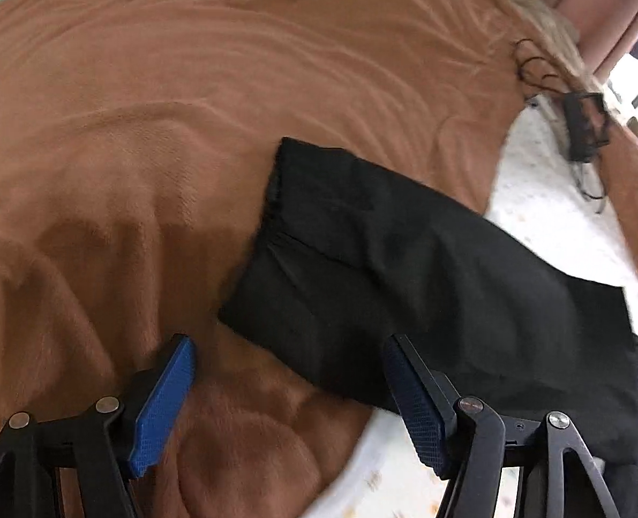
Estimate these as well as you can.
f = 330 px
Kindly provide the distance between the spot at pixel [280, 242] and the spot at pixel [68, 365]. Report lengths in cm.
9.8 centimeters

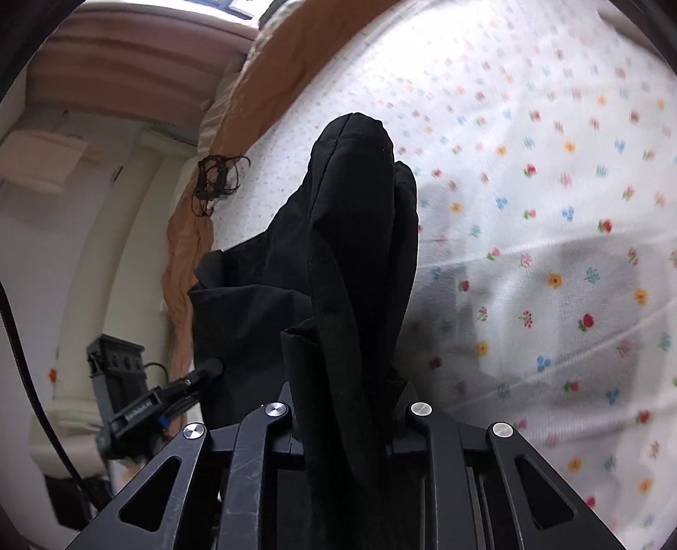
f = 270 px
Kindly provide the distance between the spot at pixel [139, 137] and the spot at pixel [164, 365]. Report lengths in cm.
150.7 centimeters

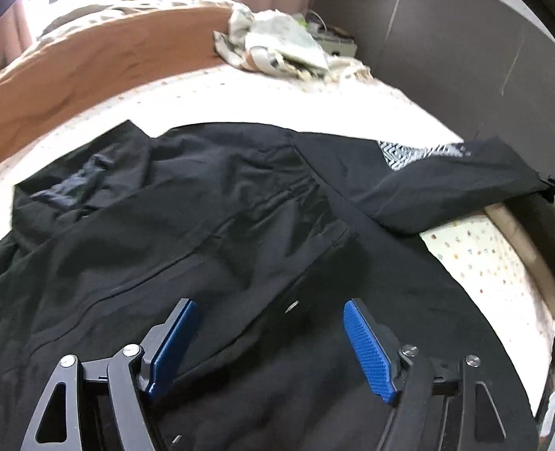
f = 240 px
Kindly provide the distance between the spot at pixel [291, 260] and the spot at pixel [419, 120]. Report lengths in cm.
45.9 centimeters

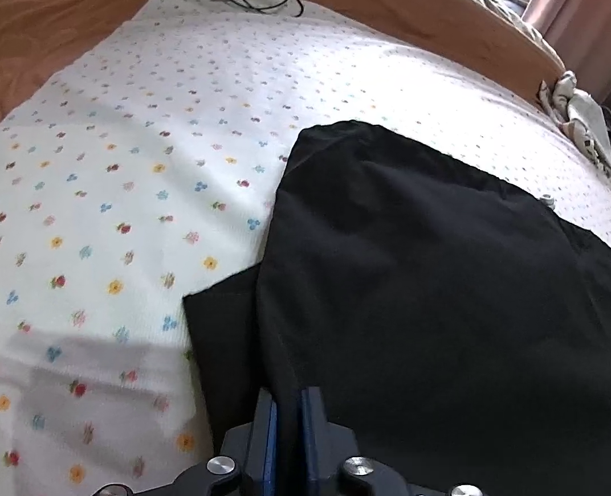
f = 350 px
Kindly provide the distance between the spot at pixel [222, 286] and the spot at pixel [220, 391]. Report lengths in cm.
5.1 centimeters

